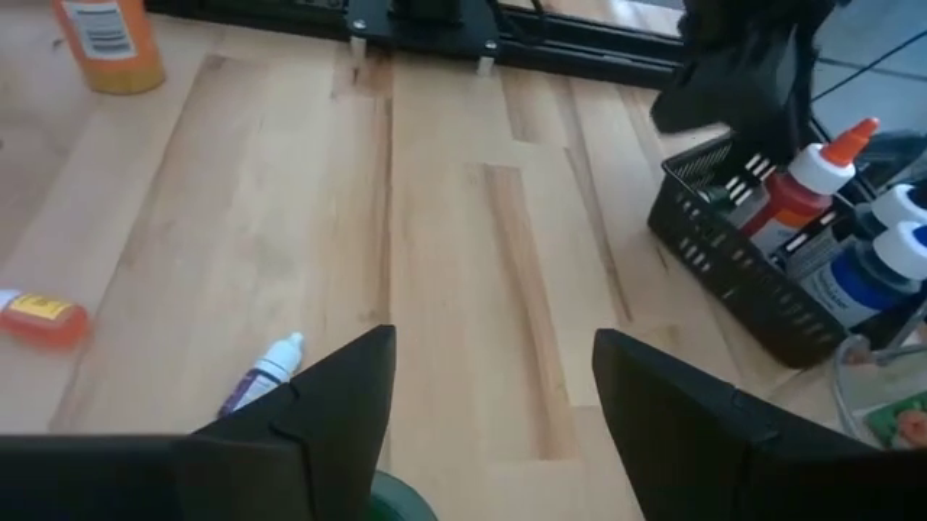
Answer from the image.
Measured horizontally, which is nearer the left border of the photo: the orange-labelled bottle at (x=47, y=320) or the white cap at (x=900, y=246)? -> the orange-labelled bottle
Would moving the gripper left in the camera's view bring it closer to the orange-labelled bottle at (x=47, y=320)? -> yes
